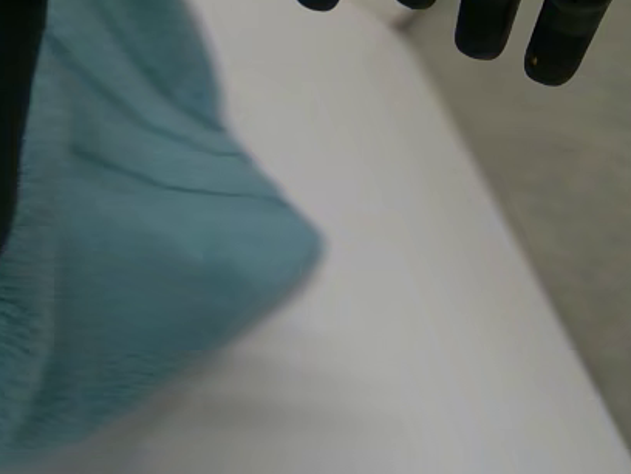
The camera sees the spot at (370, 208) at a depth of 59 centimetres.
Taking depth into account, the spot at (370, 208) and the spot at (537, 388) are 23 centimetres apart.
The spot at (537, 388) and the spot at (552, 109) differ in depth, and the closer of them is the spot at (537, 388).
In this image, the spot at (474, 133) is behind the spot at (611, 154) by roughly 15 centimetres.
From the viewpoint of this photo, the spot at (624, 462) is 58 centimetres away.
